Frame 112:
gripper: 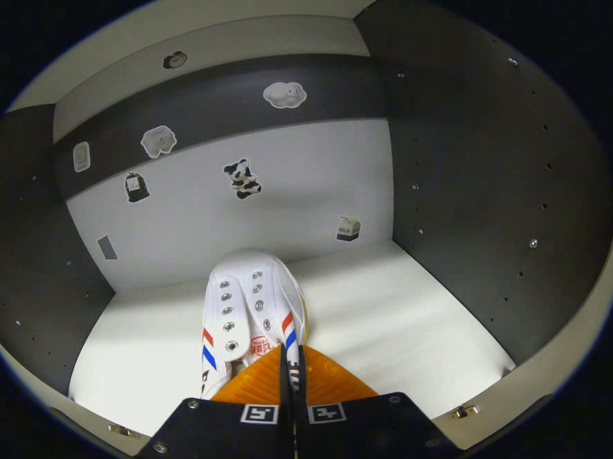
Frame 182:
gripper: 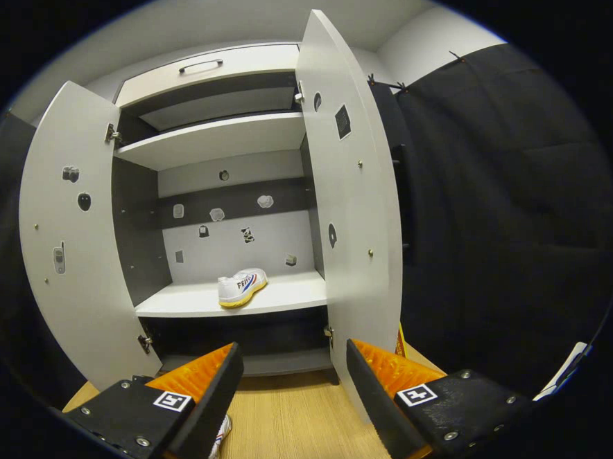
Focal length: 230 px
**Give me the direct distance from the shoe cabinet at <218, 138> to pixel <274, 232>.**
379 mm

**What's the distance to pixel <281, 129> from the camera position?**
513 mm

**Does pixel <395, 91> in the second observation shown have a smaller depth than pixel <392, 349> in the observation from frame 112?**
no

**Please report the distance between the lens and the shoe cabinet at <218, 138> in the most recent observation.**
498 mm

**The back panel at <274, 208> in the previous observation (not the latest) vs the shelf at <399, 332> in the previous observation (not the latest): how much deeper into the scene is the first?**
99 mm

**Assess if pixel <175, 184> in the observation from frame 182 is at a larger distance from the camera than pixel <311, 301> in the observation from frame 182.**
yes

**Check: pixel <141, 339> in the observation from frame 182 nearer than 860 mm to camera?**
yes

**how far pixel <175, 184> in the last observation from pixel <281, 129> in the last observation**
418 mm

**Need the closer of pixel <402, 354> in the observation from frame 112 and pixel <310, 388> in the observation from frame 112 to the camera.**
pixel <310, 388> in the observation from frame 112

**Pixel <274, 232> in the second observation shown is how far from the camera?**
717 mm

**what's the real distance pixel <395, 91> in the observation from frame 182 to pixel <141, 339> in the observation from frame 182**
1641 mm

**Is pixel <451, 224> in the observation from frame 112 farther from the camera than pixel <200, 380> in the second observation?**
yes

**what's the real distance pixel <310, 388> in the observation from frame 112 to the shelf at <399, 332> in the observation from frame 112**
139 mm

